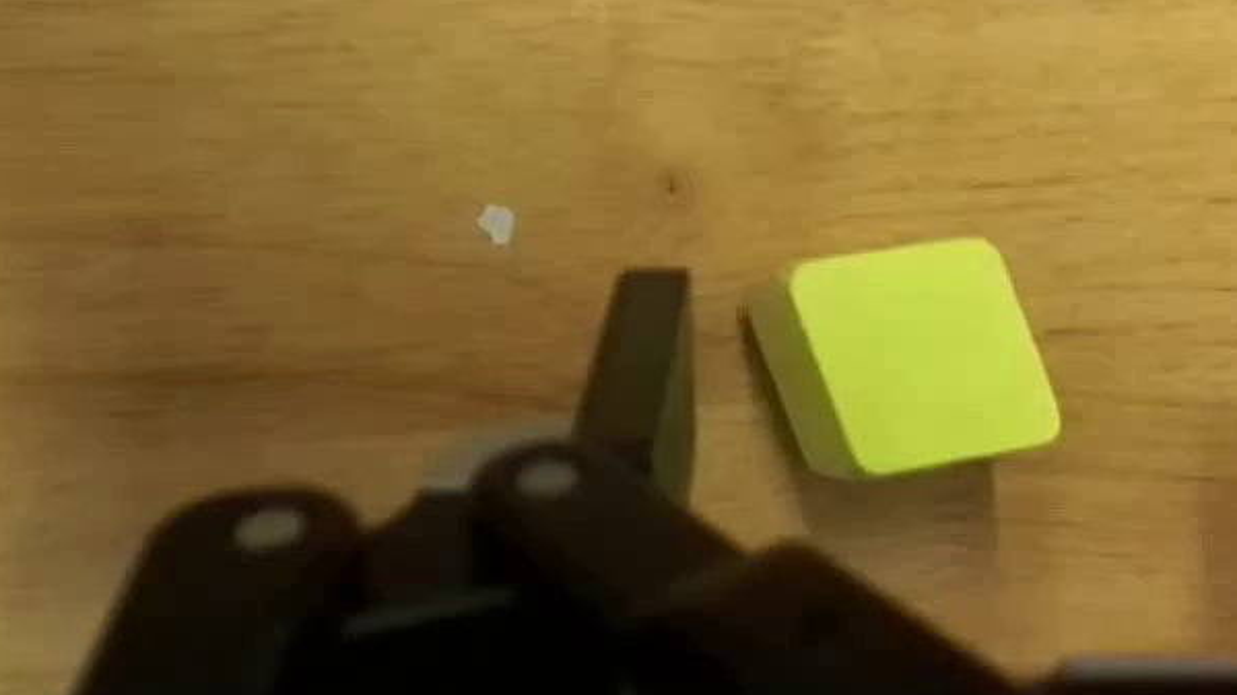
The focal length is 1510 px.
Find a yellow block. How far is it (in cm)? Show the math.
Pixel: (926, 359)
Endpoints: (770, 384), (1033, 335)
Apparent size = sqrt((1033 - 770)^2 + (384 - 335)^2) = 268 px
True size ≈ 3.9 cm
Distance = focal length * true size / apparent size = 1510 * 3.9 / 268 = 22.0 cm
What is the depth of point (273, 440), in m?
0.212
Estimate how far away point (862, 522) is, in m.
0.228
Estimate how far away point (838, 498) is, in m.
0.228
